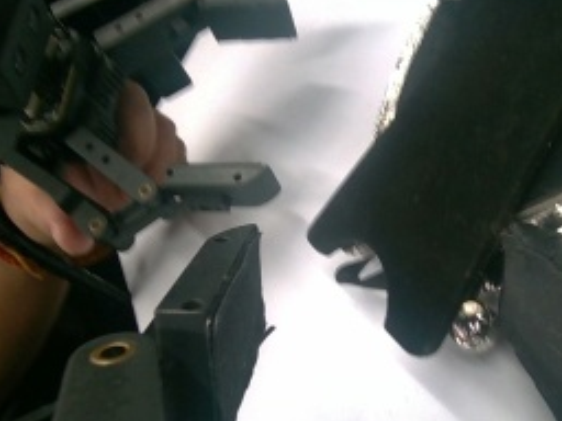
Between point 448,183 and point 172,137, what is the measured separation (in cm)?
16.6

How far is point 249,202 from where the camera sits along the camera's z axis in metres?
0.183

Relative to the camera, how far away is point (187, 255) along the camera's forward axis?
0.283 m

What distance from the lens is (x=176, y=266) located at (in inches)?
11.42

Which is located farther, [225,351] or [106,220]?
[106,220]

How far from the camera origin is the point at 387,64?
193 millimetres

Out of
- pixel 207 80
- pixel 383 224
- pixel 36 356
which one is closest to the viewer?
pixel 383 224

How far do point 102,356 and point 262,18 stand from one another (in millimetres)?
188

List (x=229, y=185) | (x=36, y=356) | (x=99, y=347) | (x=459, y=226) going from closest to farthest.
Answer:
(x=99, y=347) → (x=459, y=226) → (x=229, y=185) → (x=36, y=356)

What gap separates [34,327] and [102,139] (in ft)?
0.591

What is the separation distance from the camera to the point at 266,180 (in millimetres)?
179

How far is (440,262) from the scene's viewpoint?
0.345ft

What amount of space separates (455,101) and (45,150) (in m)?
0.162

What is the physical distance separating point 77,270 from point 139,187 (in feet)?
0.453

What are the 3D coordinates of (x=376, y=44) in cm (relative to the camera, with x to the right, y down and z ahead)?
(4.2, -7.2, 20.6)

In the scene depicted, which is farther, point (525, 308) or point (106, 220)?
point (106, 220)

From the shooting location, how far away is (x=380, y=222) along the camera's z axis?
0.428 feet

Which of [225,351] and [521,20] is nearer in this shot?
[225,351]

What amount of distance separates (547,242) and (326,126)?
0.144 meters

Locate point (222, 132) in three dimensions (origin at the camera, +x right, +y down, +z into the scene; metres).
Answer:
(-0.036, -0.050, 0.319)

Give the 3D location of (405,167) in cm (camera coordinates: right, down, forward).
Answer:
(3.5, -1.2, 13.3)

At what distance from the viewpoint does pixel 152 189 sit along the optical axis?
18.4 cm

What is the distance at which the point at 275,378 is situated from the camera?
0.169 metres
